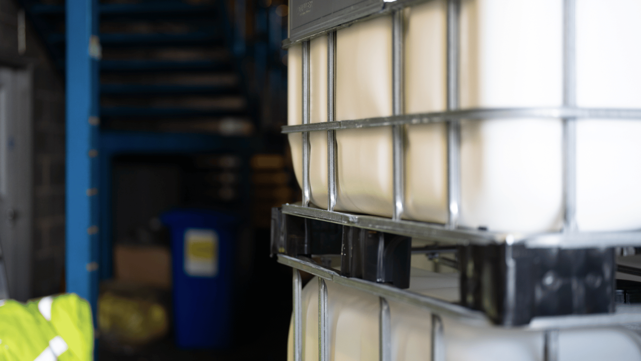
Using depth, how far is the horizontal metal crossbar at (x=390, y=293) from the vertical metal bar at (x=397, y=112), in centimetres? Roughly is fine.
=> 59
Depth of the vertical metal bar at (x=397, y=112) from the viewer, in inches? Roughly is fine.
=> 98
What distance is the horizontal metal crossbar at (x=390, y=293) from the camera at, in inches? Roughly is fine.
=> 99
